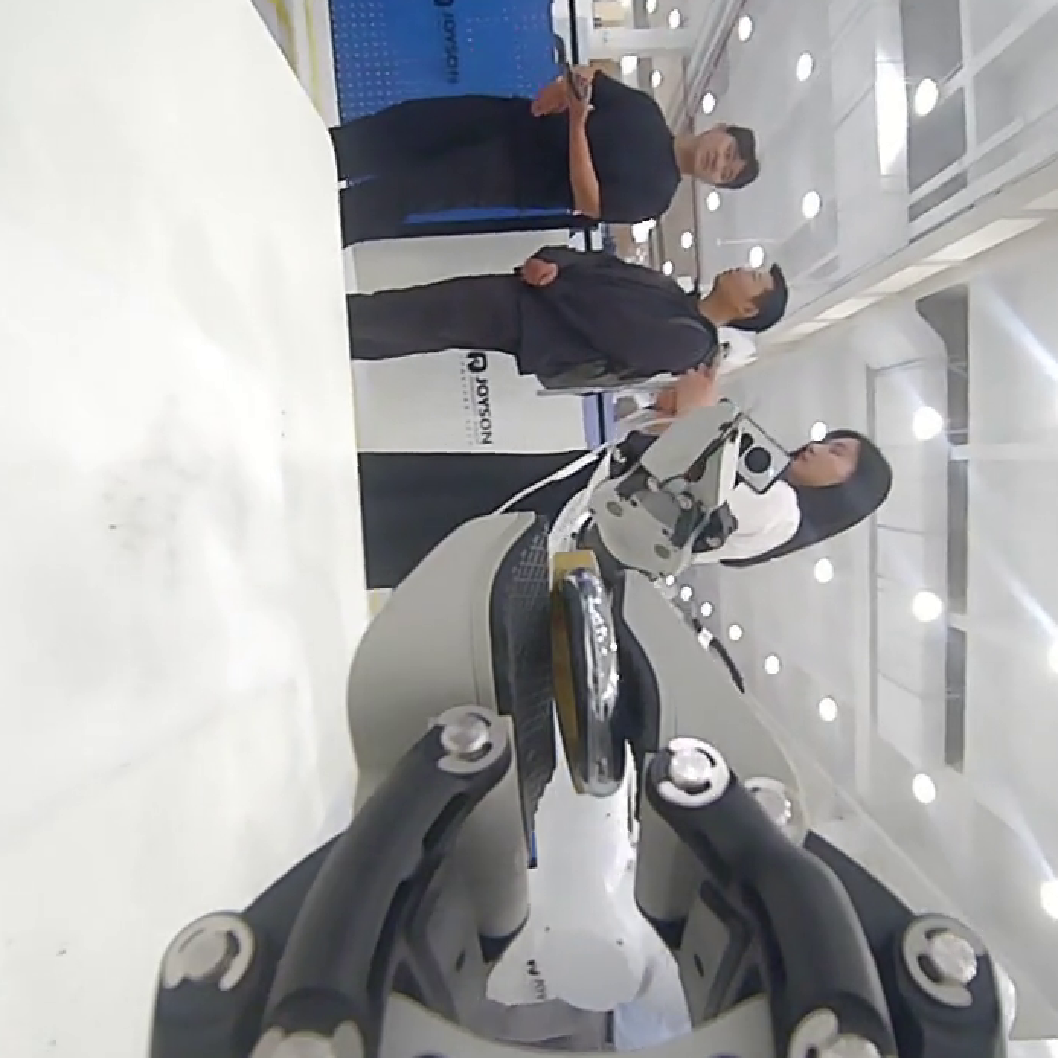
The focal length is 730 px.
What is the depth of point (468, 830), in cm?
8.7
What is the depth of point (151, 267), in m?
0.336
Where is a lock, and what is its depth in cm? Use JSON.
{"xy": [581, 680], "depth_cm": 11.8}
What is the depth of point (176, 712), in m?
0.340
